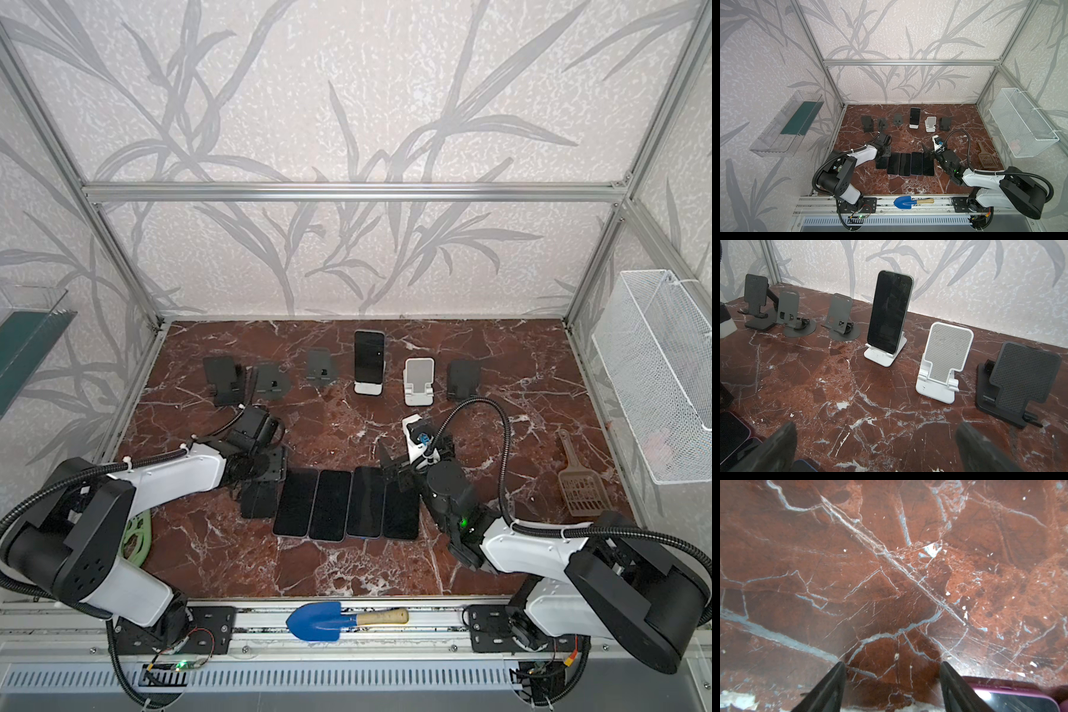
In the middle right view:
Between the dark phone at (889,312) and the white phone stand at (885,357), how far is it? They're about 9.2 centimetres apart.
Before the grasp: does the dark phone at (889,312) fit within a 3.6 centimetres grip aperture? No.
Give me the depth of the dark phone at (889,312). I'd estimate 31.4 centimetres.
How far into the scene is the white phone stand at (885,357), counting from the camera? 34.6 centimetres.
